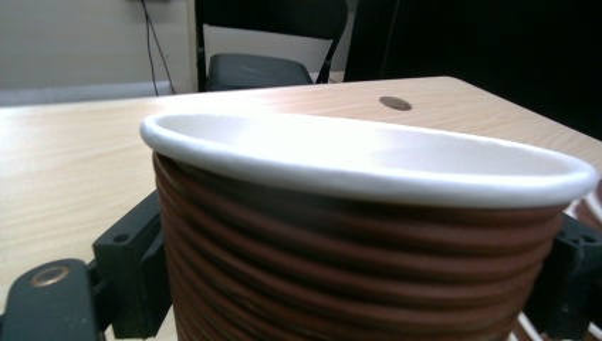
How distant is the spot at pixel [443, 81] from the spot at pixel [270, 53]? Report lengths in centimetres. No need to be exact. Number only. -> 115
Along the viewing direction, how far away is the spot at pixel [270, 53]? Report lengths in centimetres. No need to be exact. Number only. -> 157
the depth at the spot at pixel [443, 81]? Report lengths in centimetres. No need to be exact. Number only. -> 59
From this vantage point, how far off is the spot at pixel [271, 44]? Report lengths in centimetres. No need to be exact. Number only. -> 155
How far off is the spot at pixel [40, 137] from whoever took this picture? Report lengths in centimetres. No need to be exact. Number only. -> 27
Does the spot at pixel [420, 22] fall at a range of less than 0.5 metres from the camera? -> No.
